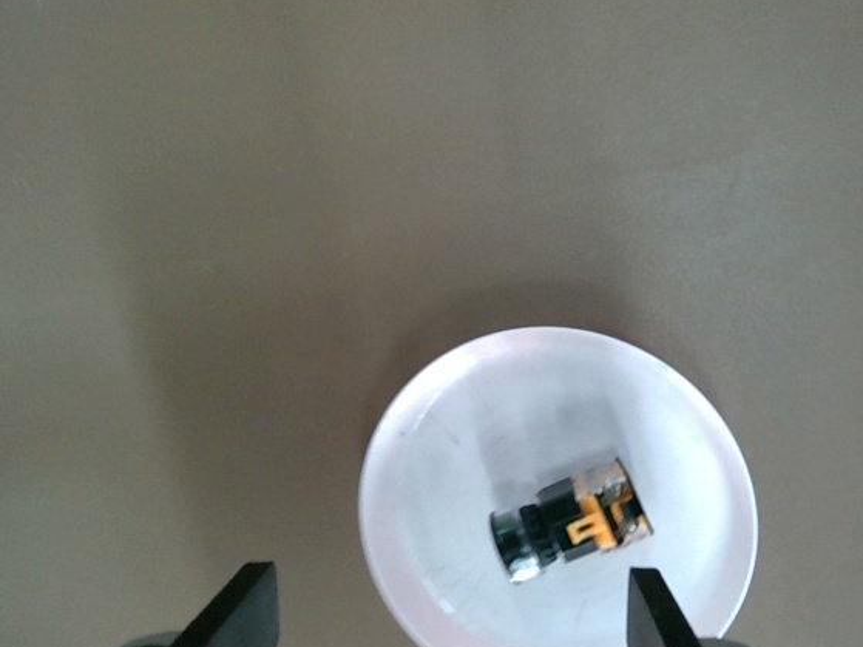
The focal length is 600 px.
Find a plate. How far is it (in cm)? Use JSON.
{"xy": [522, 408], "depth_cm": 29.0}
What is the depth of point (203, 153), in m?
0.31
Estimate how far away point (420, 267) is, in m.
0.29
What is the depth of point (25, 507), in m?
0.36
